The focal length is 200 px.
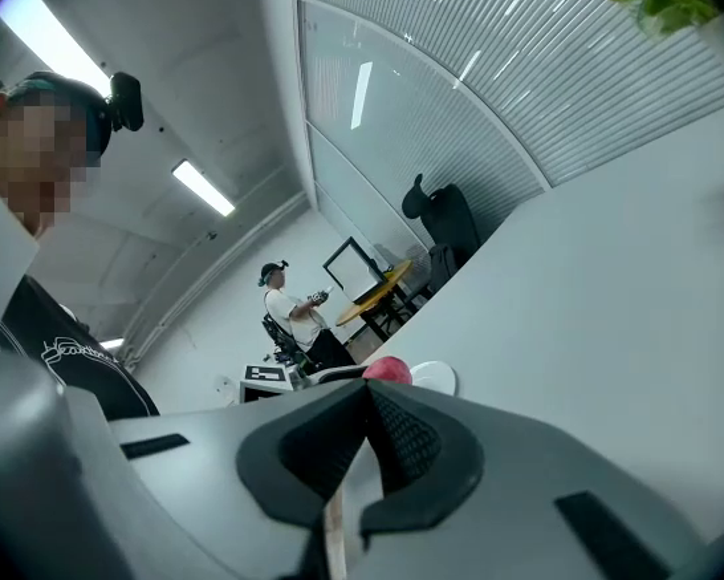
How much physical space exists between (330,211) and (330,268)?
193.3 cm

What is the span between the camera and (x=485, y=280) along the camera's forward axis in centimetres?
45.9

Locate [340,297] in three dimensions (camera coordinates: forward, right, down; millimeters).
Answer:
(4025, -443, 161)

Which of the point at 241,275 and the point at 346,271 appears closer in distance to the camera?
the point at 346,271

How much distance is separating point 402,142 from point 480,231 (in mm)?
695

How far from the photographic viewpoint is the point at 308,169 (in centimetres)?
248.2

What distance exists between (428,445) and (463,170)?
1.106 m

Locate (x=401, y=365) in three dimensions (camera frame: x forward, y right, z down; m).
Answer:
(0.279, 0.056, 0.110)

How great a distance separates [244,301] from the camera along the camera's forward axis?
3.802 m

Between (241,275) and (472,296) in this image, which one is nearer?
(472,296)

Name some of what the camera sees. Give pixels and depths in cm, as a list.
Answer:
- apple (390, 370): 26.7 cm

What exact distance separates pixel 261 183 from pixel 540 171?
3665 millimetres

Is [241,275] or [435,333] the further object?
[241,275]

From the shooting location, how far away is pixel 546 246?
0.341 meters

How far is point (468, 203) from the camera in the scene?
3.134 ft

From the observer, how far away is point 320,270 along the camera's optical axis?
4.003 metres

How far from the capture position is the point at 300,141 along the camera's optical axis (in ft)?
6.542

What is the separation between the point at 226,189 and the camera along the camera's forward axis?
10.099 feet
